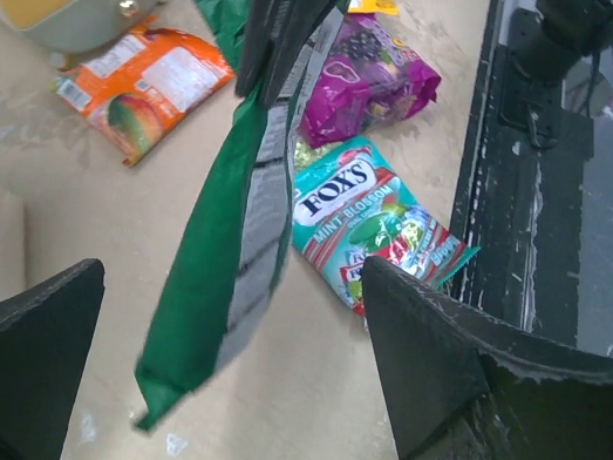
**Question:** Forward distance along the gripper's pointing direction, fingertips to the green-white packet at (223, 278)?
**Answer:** About 2.2 cm

